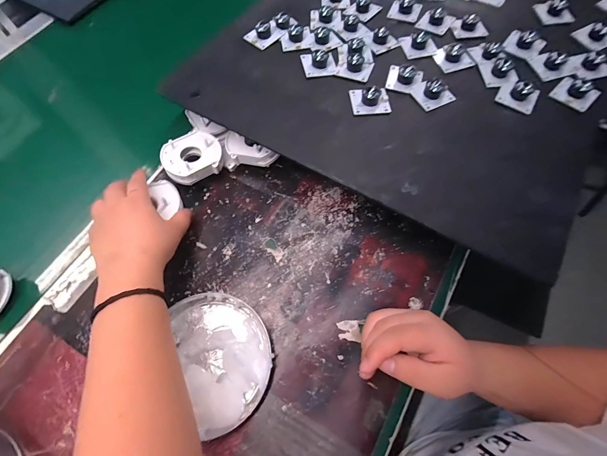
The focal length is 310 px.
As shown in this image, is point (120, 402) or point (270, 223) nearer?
point (120, 402)

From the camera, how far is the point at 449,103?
386mm

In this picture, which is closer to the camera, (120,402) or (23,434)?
(120,402)

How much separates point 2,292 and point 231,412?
11.23 inches

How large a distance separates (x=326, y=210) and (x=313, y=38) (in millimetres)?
247

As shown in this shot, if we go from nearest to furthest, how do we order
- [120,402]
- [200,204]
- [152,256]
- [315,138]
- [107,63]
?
[120,402] < [152,256] < [315,138] < [200,204] < [107,63]

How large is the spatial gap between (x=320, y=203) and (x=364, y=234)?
0.216 ft

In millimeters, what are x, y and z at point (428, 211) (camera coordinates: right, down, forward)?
(125, -16, 312)

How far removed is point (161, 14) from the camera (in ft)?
2.342

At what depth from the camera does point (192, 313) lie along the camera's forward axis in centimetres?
33.9

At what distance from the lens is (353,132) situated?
1.176ft

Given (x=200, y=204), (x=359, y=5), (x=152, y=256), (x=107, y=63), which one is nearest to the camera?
(x=152, y=256)

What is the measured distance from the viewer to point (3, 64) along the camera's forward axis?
55.4 centimetres

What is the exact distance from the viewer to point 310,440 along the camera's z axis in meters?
0.285

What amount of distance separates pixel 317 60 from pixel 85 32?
1.754ft

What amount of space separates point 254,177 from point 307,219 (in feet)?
0.301

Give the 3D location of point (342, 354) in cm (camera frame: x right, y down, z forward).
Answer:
(3.9, 12.6, 31.2)

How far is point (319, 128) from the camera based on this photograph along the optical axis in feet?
1.180

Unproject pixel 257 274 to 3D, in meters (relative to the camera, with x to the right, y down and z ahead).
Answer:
(-0.051, 0.052, 0.351)

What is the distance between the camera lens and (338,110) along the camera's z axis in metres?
0.374

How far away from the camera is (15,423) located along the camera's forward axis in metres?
0.300

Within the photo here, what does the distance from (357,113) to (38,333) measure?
0.429 m
